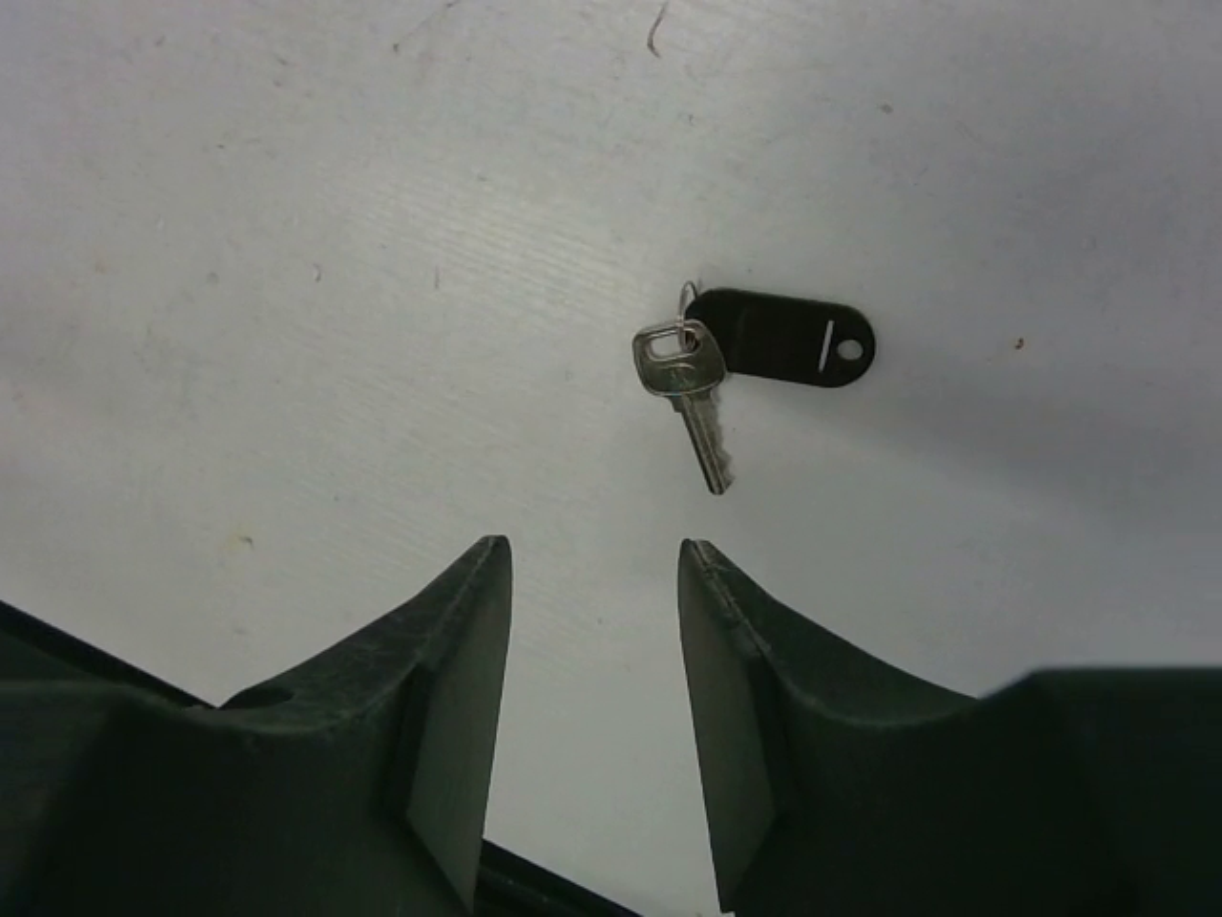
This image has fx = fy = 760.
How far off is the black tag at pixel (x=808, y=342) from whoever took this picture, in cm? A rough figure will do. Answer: 19 cm
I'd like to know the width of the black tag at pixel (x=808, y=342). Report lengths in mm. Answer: 20 mm
